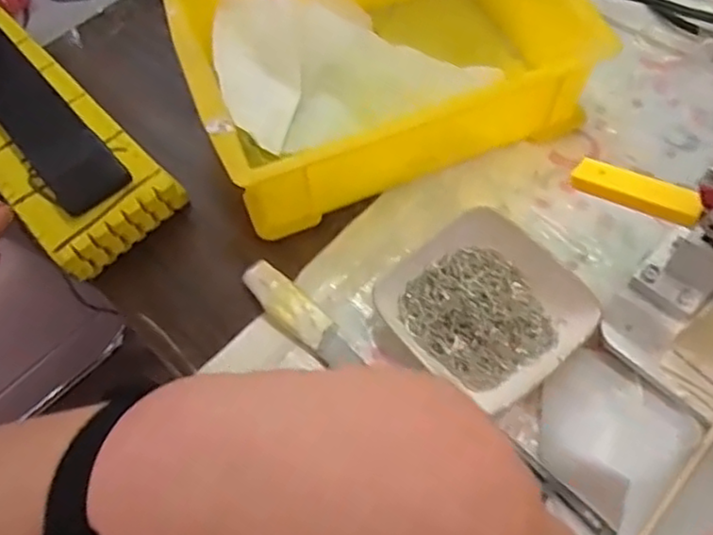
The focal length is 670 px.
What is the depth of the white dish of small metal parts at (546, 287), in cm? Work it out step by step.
Endpoints: (423, 243), (548, 376)
Real span ~ 10.2 cm
Span in the image = sqrt((548 - 423)**2 + (376 - 243)**2) = 183 px
Depth = focal length * real span / span in the image = 670 * 10.2 / 183 = 37.3 cm
